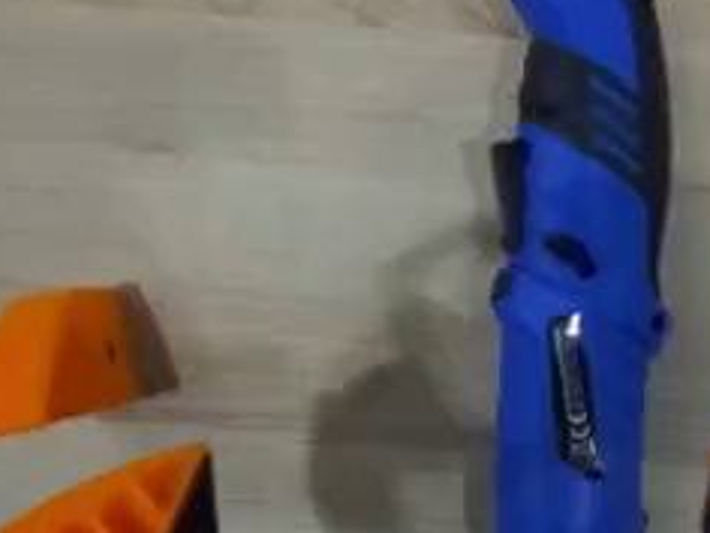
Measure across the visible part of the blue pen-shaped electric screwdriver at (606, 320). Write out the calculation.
Physical size ≈ 5.1 cm
Opposite edges: (500, 320), (666, 320)
Size in pixels = 666 - 500 = 166 px
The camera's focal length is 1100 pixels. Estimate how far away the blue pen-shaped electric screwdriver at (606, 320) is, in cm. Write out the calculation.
Depth = focal length · physical size / size in pixels = 1100 · 5.1 / 166 = 33.8 cm
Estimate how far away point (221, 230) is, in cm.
37.0
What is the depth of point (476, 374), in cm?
37.3
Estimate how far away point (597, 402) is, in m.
0.33
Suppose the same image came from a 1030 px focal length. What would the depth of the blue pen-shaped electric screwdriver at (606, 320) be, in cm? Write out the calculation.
Depth = focal length · physical size / size in pixels = 1030 · 5.1 / 166 = 31.6 cm
